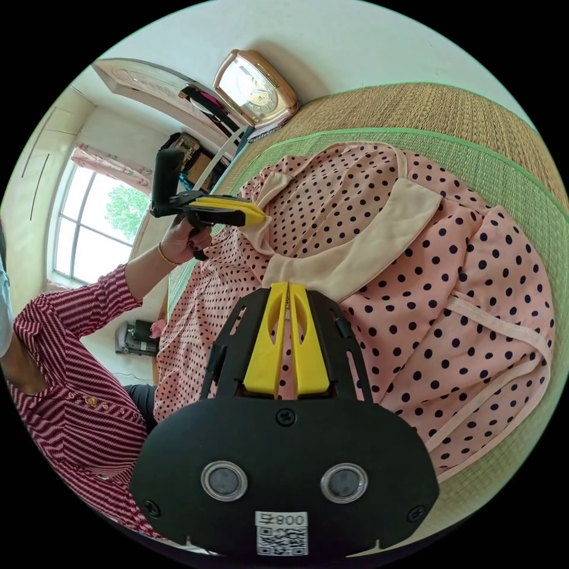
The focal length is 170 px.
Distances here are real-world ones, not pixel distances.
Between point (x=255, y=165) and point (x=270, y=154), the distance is 7.6 centimeters.
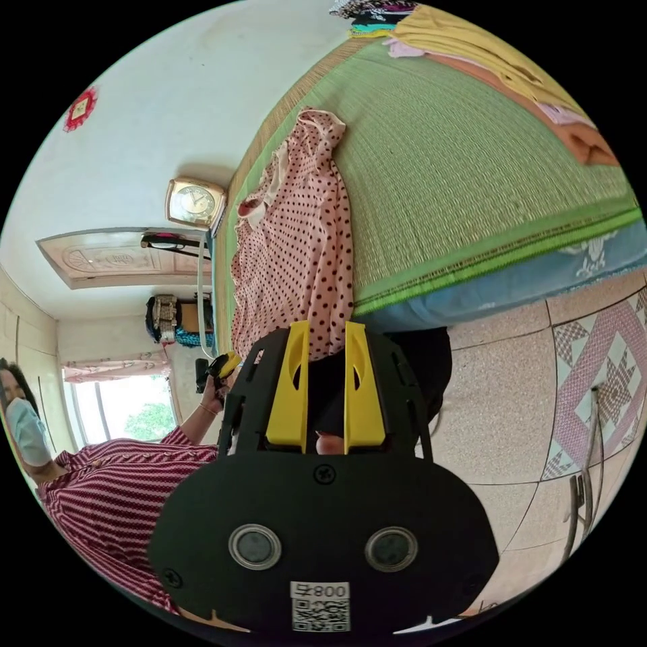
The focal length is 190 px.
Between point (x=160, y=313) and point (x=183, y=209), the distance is 154.5 centimeters.
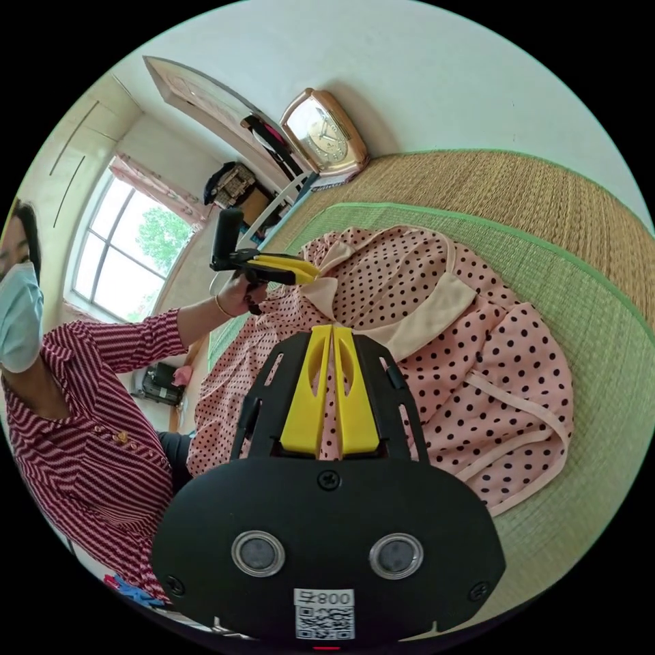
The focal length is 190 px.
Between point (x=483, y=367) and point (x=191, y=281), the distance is 349.5 centimeters.
